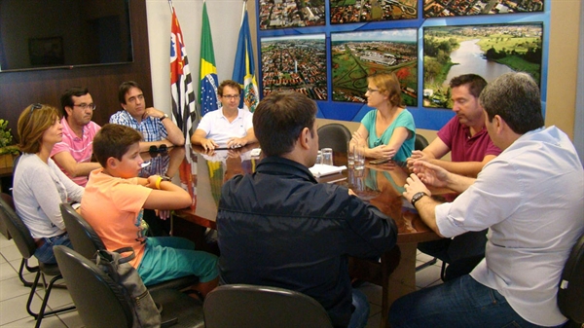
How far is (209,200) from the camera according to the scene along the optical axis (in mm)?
2525

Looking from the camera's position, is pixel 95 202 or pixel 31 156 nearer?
pixel 95 202

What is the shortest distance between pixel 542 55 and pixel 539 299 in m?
2.61

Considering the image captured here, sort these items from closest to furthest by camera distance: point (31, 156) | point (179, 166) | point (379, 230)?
point (379, 230) < point (31, 156) < point (179, 166)

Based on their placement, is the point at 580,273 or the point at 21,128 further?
the point at 21,128

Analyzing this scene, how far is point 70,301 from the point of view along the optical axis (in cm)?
326

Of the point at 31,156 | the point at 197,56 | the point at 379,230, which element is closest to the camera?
the point at 379,230

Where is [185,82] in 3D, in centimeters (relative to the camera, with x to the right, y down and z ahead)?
(-116, -89, 571)

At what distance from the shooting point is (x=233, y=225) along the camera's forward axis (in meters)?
1.58

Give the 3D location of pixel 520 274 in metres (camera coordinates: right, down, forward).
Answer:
(0.74, 0.36, 1.70)

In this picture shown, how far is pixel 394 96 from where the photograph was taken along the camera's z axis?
132 inches

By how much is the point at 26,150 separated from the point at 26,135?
8 cm

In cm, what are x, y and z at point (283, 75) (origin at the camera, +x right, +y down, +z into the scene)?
(-9, -99, 586)

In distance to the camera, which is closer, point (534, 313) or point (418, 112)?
point (534, 313)

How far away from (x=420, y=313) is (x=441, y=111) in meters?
2.86

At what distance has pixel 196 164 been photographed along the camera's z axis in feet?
11.1

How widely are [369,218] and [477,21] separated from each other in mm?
3085

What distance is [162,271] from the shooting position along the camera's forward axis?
7.43 feet

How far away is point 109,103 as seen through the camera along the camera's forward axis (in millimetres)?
5336

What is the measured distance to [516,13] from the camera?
3.85m

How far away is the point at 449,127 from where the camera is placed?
3059mm

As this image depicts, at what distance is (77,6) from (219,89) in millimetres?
1795

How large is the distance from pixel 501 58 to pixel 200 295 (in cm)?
292
